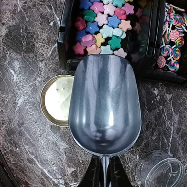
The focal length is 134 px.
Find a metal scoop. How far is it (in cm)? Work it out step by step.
Location: (104, 105)
Edge pixels: (68, 120), (141, 120)
Size in the image = 141 − 68 = 73 px
Actual size ≈ 6.1 cm
Depth = focal length × actual size ÷ size in the image = 134 × 6.1 ÷ 73 = 11.2 cm
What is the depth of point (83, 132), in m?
0.100
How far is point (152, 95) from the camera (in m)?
0.250
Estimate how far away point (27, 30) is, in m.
0.204
